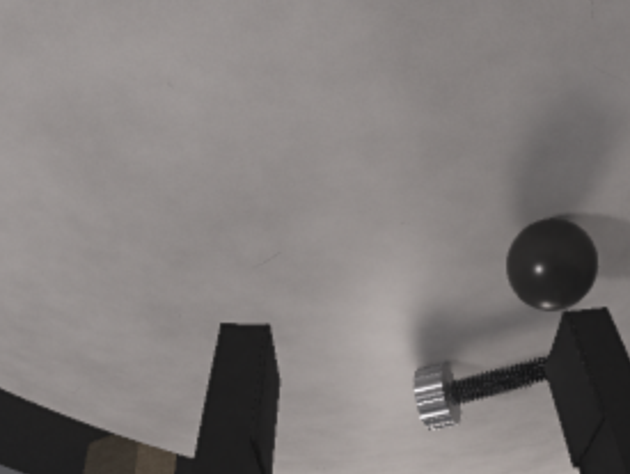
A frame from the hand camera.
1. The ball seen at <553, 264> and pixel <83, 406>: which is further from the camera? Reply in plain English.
It's pixel <83, 406>.
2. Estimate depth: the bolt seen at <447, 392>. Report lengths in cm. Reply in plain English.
Around 31.5 centimeters.
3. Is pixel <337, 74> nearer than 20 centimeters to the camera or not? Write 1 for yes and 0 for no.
1
